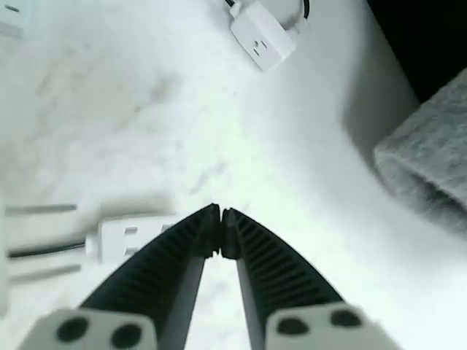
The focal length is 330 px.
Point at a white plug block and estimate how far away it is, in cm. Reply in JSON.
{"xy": [258, 32], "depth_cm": 27.9}
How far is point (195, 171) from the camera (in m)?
0.26
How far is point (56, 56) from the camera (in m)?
0.23
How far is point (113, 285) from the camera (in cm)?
8.9
